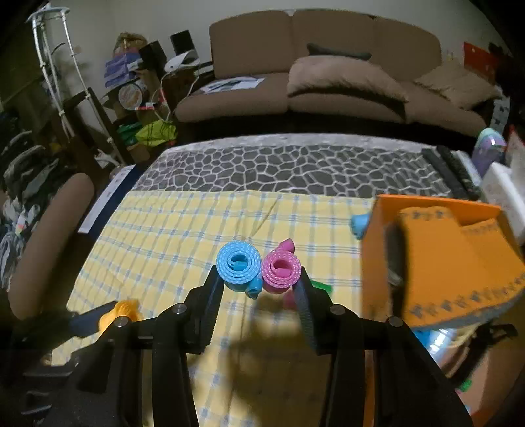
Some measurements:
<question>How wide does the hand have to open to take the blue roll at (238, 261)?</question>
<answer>2.3 cm.</answer>
